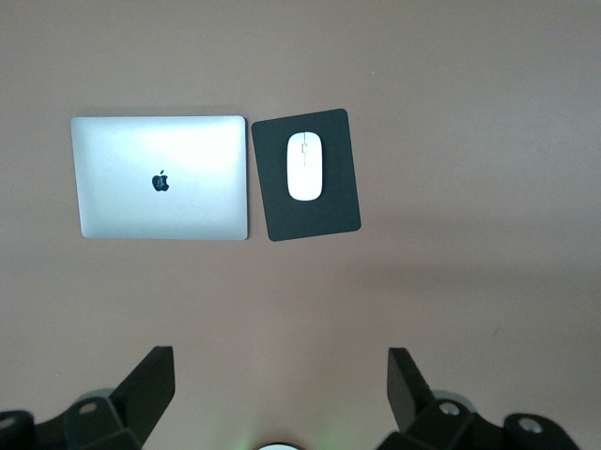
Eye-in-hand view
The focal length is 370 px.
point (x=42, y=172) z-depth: 65 centimetres
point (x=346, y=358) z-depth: 68 centimetres
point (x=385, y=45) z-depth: 59 centimetres
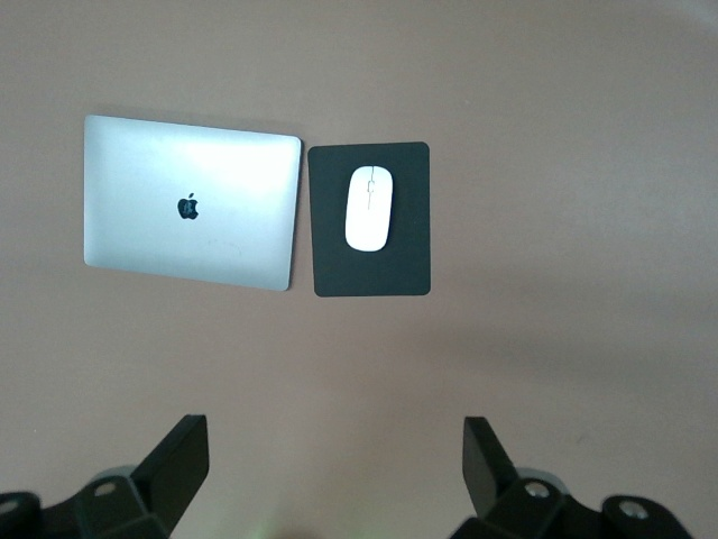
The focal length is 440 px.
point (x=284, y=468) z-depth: 67 centimetres
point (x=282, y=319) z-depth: 63 centimetres
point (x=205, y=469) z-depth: 16 centimetres
